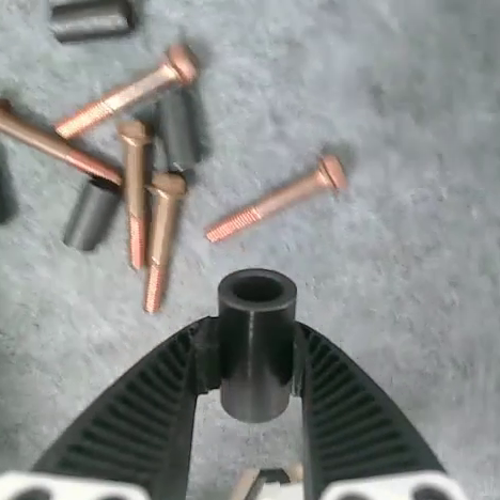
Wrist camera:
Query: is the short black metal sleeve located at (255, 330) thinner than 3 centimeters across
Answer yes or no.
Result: Yes.
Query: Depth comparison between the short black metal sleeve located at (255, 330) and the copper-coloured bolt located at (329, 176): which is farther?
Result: The copper-coloured bolt.
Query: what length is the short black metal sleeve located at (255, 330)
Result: 4.1 centimeters.
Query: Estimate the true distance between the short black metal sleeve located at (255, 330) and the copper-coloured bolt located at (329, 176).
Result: 12.7 centimeters.
